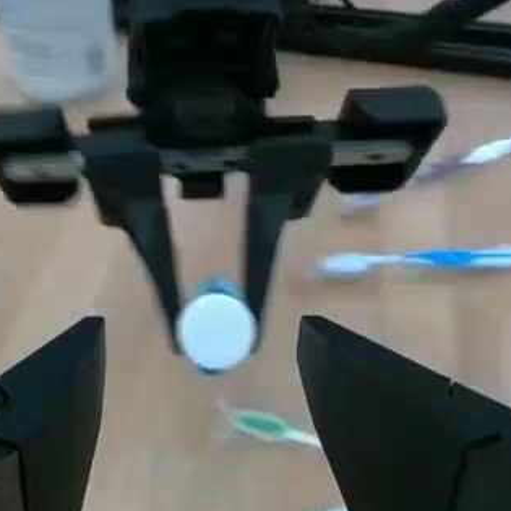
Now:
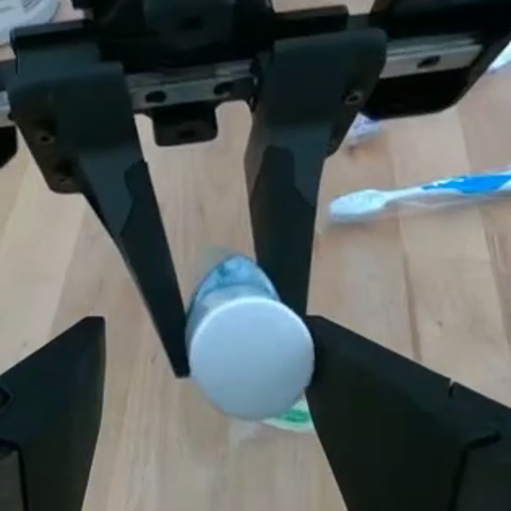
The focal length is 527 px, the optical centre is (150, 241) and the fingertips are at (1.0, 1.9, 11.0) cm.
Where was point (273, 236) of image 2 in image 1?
[248, 266]
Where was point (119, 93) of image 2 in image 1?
[155, 163]
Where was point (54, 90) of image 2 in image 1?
[113, 158]
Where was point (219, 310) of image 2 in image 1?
[197, 302]
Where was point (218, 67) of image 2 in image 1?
[225, 149]
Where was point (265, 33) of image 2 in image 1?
[257, 130]
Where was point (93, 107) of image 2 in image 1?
[136, 171]
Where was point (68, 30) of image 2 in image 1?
[126, 117]
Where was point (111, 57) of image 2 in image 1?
[152, 139]
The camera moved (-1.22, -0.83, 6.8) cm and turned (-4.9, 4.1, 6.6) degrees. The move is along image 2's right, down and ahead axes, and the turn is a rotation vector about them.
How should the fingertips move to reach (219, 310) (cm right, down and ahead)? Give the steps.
In image 1: (197, 302)
Lens distortion: small
Without the rotation = (197, 302) rotated by (4.9, -4.1, -6.6) degrees = (163, 253)
Shift in y = 253 - 310 = -57 px
Pixels from centre = 253 - 241 = 12 px
Depth = (focal length * move down - pixels from centre * move ahead) / shift = (527 * (-0.83) - 12 * 6.8) / (-57) = (-437.41 - 81.6) / (-57) = -519.01 / (-57) = 9.1 cm
Right of the camera = (x - centre x) * depth / focal length = (219 - 150) * 9.1 / 527 = 1.2 cm
Down from the camera = (y - centre y) * depth / focal length = (310 - 241) * 9.1 / 527 = 1.2 cm
Offset = (right, down, depth) - fingertips = (1.2, 1.2, 9.1) - (1.0, 1.9, 11.0) = (0.2, -0.7, -1.9) cm
Between the fingers? maybe
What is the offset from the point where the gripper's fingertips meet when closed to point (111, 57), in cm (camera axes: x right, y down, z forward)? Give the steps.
In image 1: (152, 139)
Lens distortion: small
Without the rotation = (152, 139) rotated by (4.9, -4.1, -6.6) degrees = (99, 94)
Shift in y = 94 - 57 = 37 px
Pixels from centre = 94 - 241 = -147 px
Depth = (focal length * move down - pixels from centre * move ahead) / shift = (527 * (-0.83) - (-147) * 6.8) / 37 = (-437.41 - (-999.6)) / 37 = 562.19 / 37 = 15.2 cm
Right of the camera = (x - centre x) * depth / focal length = (111 - 150) * 15.2 / 527 = -1.1 cm
Down from the camera = (y - centre y) * depth / focal length = (57 - 241) * 15.2 / 527 = -5.3 cm
Offset = (right, down, depth) - fingertips = (-1.1, -5.3, 15.2) - (1.0, 1.9, 11.0) = (-2.1, -7.2, 4.2) cm
Between the fingers? no
